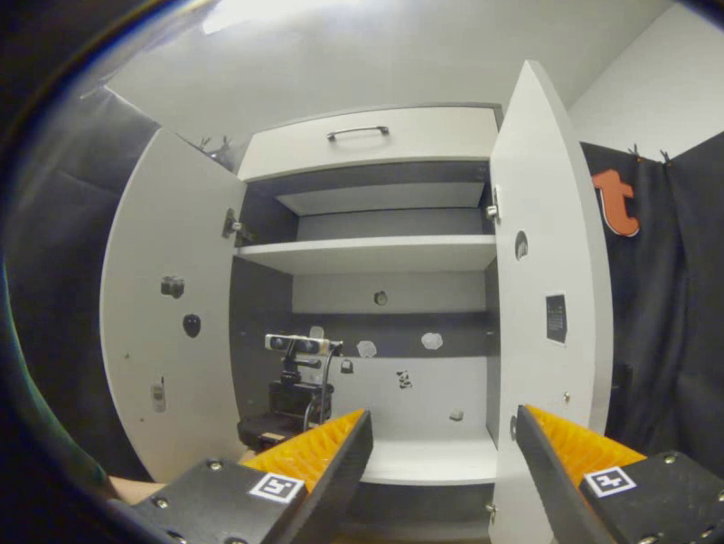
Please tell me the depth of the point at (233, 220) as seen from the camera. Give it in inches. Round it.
~20 inches
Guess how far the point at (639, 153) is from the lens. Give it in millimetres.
~784 millimetres
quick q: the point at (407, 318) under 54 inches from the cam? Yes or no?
yes
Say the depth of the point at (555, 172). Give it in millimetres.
~179 millimetres
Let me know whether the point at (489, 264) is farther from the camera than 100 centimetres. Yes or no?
no
